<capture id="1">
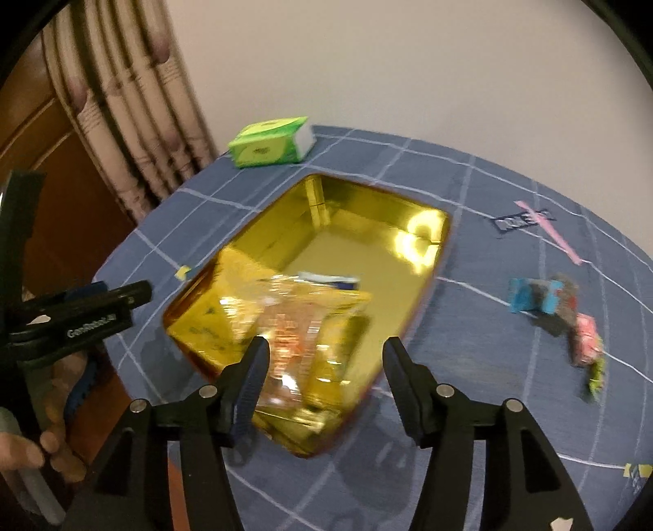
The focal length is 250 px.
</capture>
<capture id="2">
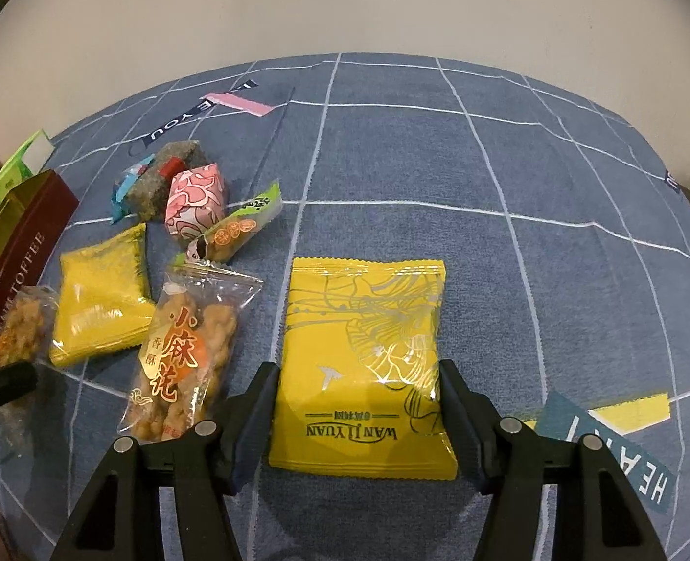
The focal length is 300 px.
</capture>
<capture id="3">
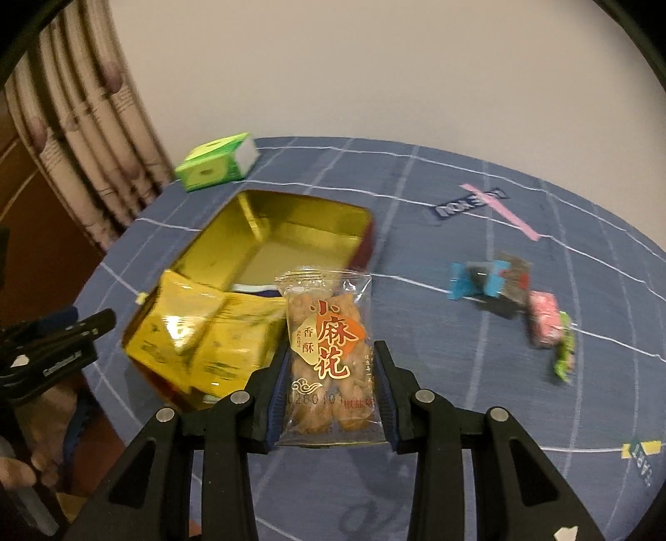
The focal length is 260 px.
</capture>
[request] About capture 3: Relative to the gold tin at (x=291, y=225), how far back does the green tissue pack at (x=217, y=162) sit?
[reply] 0.068 m
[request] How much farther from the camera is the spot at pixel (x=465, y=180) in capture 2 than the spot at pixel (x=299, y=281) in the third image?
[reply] 0.047 m
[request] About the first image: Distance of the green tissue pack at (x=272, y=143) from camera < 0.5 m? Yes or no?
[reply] yes
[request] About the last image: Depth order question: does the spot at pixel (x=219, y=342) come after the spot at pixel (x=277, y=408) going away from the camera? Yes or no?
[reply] yes
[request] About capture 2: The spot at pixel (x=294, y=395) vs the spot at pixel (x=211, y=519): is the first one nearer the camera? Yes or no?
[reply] no
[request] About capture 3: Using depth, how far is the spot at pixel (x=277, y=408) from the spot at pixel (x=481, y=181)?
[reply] 0.399 m
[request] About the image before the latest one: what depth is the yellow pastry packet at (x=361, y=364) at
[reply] 0.107 m
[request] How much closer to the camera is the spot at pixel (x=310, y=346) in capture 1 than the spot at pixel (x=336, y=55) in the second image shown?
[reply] 0.160 m
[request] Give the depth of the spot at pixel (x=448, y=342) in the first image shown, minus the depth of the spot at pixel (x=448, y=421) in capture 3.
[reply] 0.131 m
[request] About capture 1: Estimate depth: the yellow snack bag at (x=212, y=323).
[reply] 0.177 m
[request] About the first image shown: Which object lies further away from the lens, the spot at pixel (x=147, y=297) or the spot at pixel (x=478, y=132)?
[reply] the spot at pixel (x=478, y=132)
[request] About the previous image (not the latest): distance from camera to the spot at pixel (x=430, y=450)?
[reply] 0.095 m
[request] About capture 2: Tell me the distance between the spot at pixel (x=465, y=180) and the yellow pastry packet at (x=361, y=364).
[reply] 0.141 m
